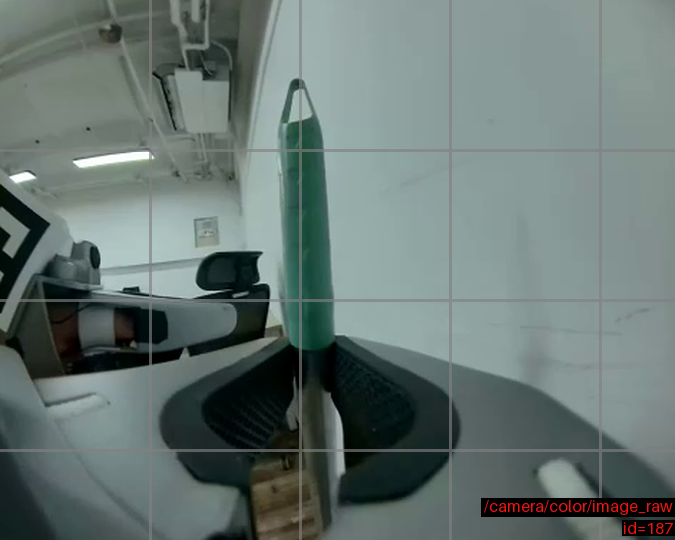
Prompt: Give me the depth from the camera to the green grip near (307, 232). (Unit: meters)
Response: 0.087

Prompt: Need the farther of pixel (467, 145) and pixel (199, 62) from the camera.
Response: pixel (199, 62)

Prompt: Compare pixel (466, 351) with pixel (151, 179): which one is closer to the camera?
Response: pixel (466, 351)

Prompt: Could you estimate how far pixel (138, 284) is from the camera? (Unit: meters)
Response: 3.162

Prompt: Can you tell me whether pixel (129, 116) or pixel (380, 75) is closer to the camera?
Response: pixel (380, 75)

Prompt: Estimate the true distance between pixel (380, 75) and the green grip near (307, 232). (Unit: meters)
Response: 0.304

